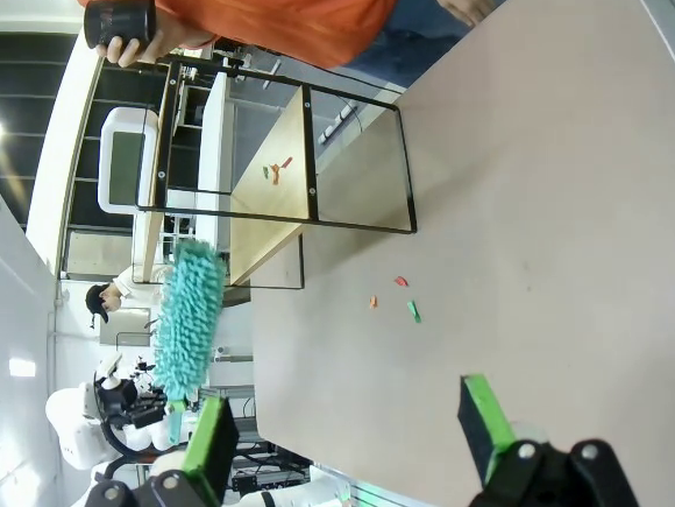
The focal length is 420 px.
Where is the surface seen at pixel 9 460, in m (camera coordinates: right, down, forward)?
(-2.996, 1.866, 2.604)

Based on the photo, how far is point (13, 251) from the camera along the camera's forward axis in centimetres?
322.9

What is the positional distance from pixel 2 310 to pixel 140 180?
381.5 centimetres

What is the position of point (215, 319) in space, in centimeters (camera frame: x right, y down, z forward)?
(-20.6, 11.2, 68.0)

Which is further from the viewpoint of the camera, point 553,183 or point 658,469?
point 553,183

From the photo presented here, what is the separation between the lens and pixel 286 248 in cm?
100.9

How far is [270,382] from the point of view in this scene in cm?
107.2

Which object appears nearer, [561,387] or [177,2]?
[561,387]

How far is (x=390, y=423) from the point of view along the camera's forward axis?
58.8 centimetres

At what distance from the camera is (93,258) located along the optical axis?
5.190 metres

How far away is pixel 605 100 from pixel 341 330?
566 mm

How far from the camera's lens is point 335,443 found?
733 mm

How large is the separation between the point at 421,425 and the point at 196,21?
2.275ft

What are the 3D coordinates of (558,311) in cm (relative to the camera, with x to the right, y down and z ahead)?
(21.1, 5.4, 35.8)

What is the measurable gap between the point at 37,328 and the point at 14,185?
208.5 cm

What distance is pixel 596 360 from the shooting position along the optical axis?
0.313 meters

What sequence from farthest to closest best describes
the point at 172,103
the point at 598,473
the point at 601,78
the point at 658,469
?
the point at 172,103 → the point at 601,78 → the point at 658,469 → the point at 598,473

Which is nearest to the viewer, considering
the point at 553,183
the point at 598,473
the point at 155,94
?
the point at 598,473

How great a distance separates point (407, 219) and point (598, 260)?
0.982ft

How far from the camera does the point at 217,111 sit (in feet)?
7.134

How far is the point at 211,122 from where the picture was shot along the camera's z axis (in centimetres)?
229.2

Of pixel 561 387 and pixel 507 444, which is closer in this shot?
pixel 507 444

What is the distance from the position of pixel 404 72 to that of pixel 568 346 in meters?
0.586
